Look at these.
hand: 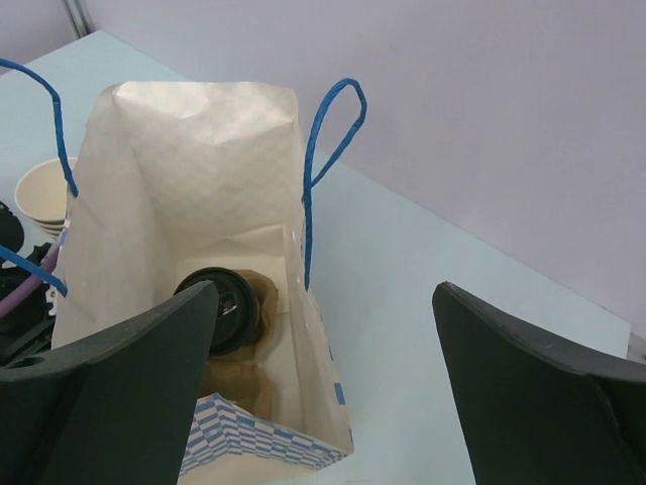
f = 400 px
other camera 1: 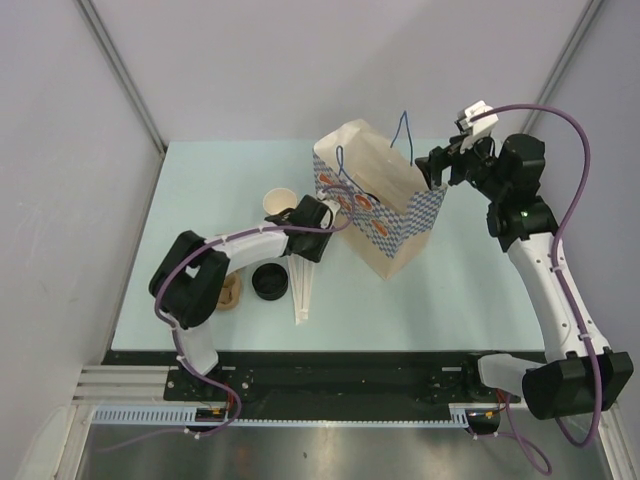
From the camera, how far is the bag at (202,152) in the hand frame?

Somewhere near 14.5 inches.

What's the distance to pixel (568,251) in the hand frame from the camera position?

I'd estimate 21.8 inches.

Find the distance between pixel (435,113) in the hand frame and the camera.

Around 20.5 inches.

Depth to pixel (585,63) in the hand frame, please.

15.5 inches, roughly.

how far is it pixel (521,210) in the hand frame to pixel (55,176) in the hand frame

23.5 inches or so.

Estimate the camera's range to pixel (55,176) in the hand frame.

About 17.9 inches from the camera.

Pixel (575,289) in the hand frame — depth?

The depth is 23.2 inches.

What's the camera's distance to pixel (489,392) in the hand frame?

Roughly 3.9 inches from the viewpoint.

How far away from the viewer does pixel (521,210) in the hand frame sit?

21.7 inches, roughly.

